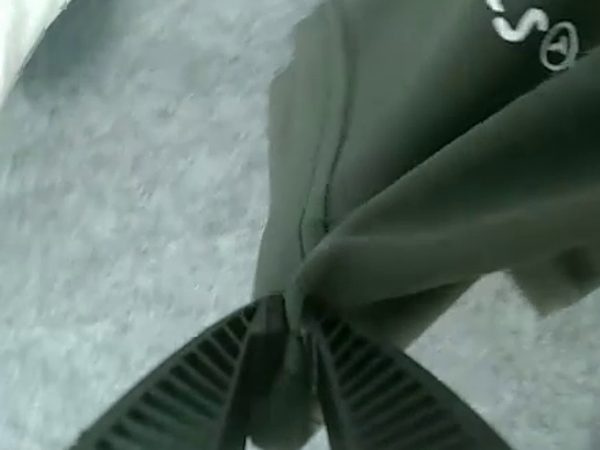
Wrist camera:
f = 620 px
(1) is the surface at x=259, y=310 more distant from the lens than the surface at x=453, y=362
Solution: Nope
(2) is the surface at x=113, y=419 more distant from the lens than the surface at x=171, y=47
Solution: Nope
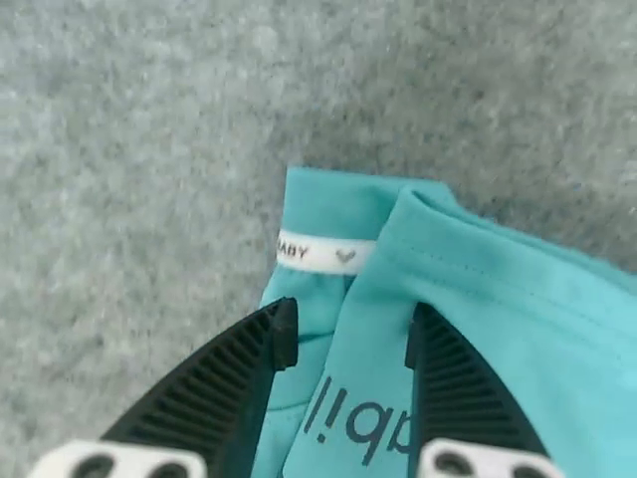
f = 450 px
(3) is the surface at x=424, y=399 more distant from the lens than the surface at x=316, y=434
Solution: Nope
